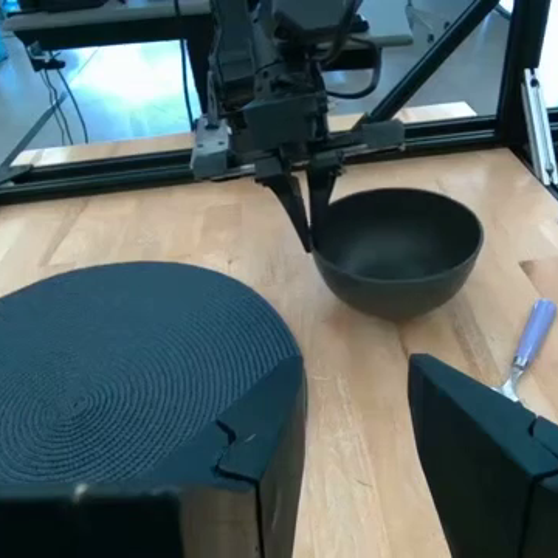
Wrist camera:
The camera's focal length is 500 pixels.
> To get my fingers lined up with the bowl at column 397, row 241, which way and how far do I move sideways? A rough figure will do. Use a full sentence.
Measured left/right from the fingertips, the bowl sits 8 centimetres right.
> How far in front of the end effector tip, along its axis, is the bowl? A rough figure will do. Use a full sentence.
The fingertips would draw even with the bowl after a forward move of 37 centimetres.
